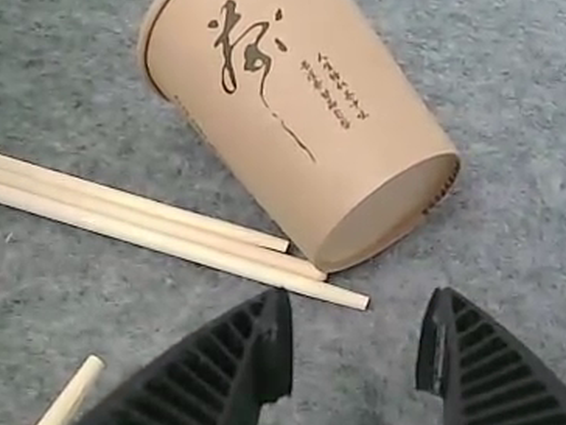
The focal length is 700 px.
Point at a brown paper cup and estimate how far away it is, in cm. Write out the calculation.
Position in the image: (257, 41)
Edges: (217, 151), (380, 42)
Apparent size = sqrt((380 - 217)**2 + (151 - 42)**2) = 196 px
Actual size ~ 5.9 cm
Depth = focal length * actual size / apparent size = 700 * 5.9 / 196 = 21.1 cm
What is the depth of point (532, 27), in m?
0.325
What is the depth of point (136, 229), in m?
0.218
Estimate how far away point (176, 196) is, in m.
0.231
